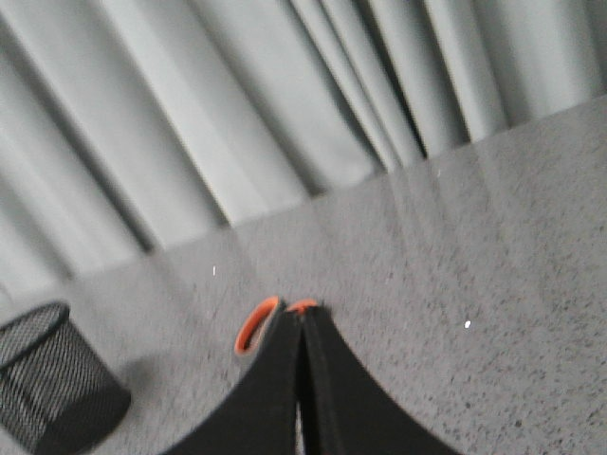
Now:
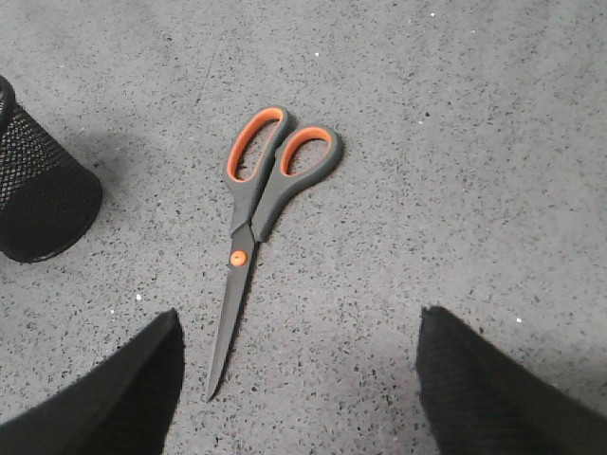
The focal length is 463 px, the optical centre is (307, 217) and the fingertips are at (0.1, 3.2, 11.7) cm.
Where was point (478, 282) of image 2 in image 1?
[456, 370]
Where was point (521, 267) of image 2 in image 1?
[489, 349]
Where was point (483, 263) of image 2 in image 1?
[456, 356]
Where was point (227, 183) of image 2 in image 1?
[235, 359]
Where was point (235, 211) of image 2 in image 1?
[241, 374]
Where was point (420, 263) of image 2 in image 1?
[404, 370]
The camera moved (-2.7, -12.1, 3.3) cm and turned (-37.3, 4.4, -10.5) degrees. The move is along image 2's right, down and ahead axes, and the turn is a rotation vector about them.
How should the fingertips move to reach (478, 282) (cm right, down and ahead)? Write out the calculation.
Same point in image 1: (456, 370)
Lens distortion: small
With the camera's turn undone = (456, 370) rotated by (37.3, -4.4, 10.5) degrees = (414, 80)
Parallax in y = 80 - 282 = -202 px
Pixels from centre = 80 - 217 = -137 px
Depth = (focal length × move down - pixels from centre × move ahead) / parallax = (463 × (-12.1) - (-137) × 3.3) / (-202) = (-5602.3 - (-452.1)) / (-202) = -5150.2 / (-202) = 25.5 cm
Right of the camera = (x - centre x) × depth / focal length = (478 - 307) × 25.5 / 463 = 9.4 cm
Down from the camera = (y - centre y) × depth / focal length = (282 - 217) × 25.5 / 463 = 3.6 cm
Offset = (right, down, depth) - fingertips = (9.4, 3.6, 25.5) - (0.1, 3.2, 11.7) = (9.3, 0.4, 13.8) cm
If I closed now, would that point be between the fingertips? no
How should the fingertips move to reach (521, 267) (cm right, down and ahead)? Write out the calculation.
Same point in image 1: (489, 349)
Lens distortion: small
With the camera's turn undone = (489, 349) rotated by (37.3, -4.4, 10.5) degrees = (452, 67)
Parallax in y = 67 - 267 = -200 px
Pixels from centre = 67 - 217 = -150 px
Depth = (focal length × move down - pixels from centre × move ahead) / parallax = (463 × (-12.1) - (-150) × 3.3) / (-200) = (-5602.3 - (-495)) / (-200) = -5107.3 / (-200) = 25.5 cm
Right of the camera = (x - centre x) × depth / focal length = (521 - 307) × 25.5 / 463 = 11.8 cm
Down from the camera = (y - centre y) × depth / focal length = (267 - 217) × 25.5 / 463 = 2.8 cm
Offset = (right, down, depth) - fingertips = (11.8, 2.8, 25.5) - (0.1, 3.2, 11.7) = (11.7, -0.4, 13.8) cm
If I closed now, would that point be between the fingertips? no
